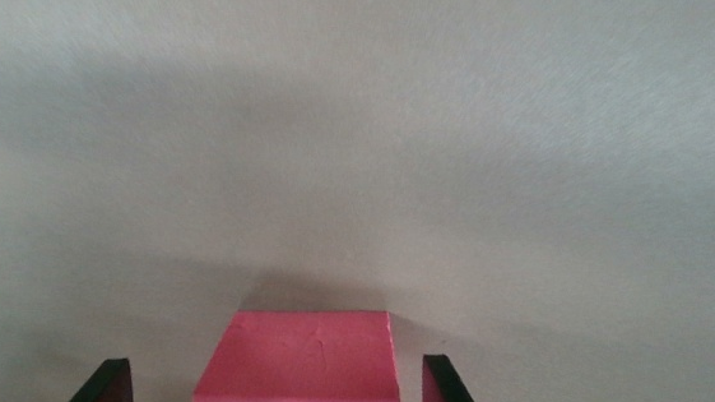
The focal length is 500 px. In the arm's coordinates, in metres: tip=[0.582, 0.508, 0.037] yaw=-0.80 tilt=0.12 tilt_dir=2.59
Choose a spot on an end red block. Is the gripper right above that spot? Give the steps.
End red block: at (296, 388)
Where the gripper would land: (277, 365)
Gap right in the image ~ 0.009 m
Gap up in the image ~ 0.006 m, ignoring height (the point only appears below the landing spot because of the viewpoint)
Image right, in the arm's axes = (cos(yaw), sin(yaw)) = (cos(-0.80), sin(-0.80)) = (0.697, -0.717)
Image up, in the arm's axes = (-sin(yaw), cos(yaw)) = (0.717, 0.697)
Move = gap right * image right + gap up * image up = 0.009 * (0.697, -0.717) + 0.006 * (0.717, 0.697) = (0.011, -0.002) m
Target = tip + move = (0.582, 0.508) + (0.011, -0.002) = (0.593, 0.506) m
Distance to move = sqrt(0.011**2 + (-0.002)**2) = 0.011 m
Lined up (within 0.02 m)? 0.011 < 0.02, so yes
